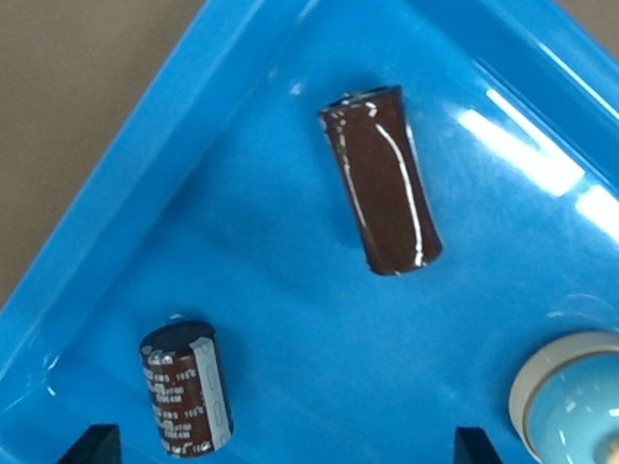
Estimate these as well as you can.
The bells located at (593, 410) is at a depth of 207 millimeters.
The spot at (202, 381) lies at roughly 212 millimeters from the camera.
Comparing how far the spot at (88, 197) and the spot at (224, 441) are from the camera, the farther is the spot at (224, 441).
